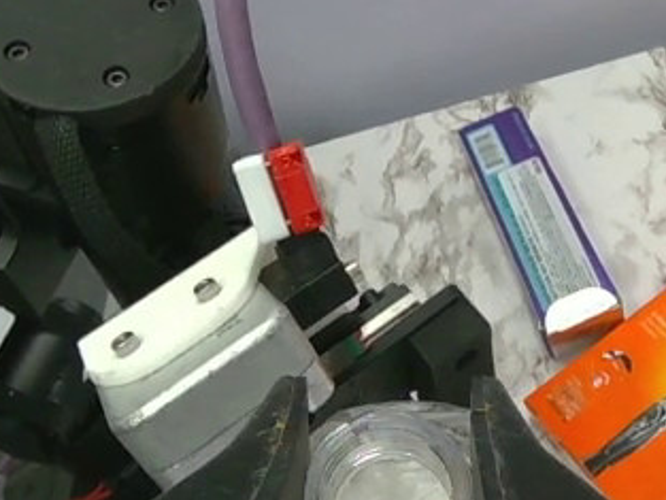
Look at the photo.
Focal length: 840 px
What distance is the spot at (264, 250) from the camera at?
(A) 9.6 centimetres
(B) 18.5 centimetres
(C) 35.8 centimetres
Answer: (B)
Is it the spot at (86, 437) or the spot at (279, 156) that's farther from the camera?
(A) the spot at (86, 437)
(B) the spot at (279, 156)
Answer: (A)
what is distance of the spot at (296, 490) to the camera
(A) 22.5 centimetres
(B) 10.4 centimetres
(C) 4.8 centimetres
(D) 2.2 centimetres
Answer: (B)
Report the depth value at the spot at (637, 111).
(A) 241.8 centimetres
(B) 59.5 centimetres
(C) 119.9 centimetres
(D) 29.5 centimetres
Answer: (B)
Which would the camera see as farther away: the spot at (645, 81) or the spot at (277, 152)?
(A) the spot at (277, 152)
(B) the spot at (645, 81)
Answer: (B)
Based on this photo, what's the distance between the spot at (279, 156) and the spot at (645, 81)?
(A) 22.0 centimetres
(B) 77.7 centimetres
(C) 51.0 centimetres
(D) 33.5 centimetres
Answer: (C)
